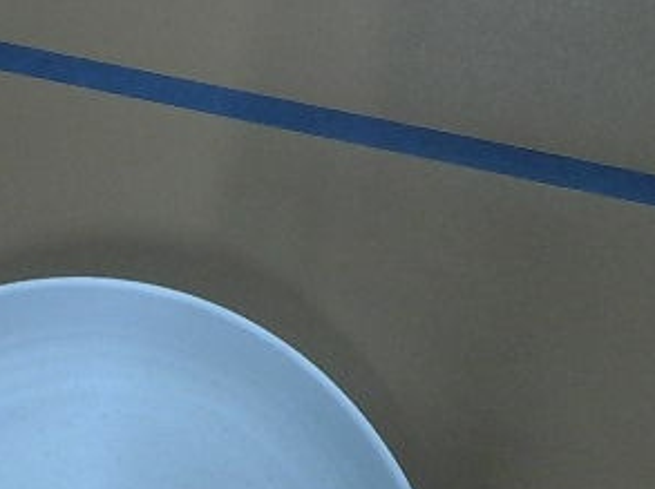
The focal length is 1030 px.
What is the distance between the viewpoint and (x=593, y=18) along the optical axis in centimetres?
34.1

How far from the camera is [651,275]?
331mm

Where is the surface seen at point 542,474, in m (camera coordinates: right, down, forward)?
(0.067, 0.071, 0.329)

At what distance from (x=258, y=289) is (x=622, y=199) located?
12.2 centimetres

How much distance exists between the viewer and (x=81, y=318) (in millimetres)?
329

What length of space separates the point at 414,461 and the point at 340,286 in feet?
0.194

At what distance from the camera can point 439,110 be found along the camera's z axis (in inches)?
13.49

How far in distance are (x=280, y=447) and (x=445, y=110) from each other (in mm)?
121

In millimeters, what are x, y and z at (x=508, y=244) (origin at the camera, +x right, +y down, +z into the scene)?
(59, 0, 336)

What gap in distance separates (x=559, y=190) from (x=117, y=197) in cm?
14.7

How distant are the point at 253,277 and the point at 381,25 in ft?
0.314

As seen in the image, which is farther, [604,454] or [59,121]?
[59,121]

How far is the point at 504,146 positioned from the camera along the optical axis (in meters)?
0.339

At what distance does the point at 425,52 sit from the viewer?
0.345 m

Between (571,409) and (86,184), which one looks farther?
(86,184)

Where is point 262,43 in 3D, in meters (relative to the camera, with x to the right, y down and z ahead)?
(-0.022, -0.069, 0.351)

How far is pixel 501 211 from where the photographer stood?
33.7 cm

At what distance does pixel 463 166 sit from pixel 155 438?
0.132 metres

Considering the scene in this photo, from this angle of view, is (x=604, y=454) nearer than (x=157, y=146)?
Yes

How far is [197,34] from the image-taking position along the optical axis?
353mm

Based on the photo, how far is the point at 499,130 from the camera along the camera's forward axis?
34.0 centimetres
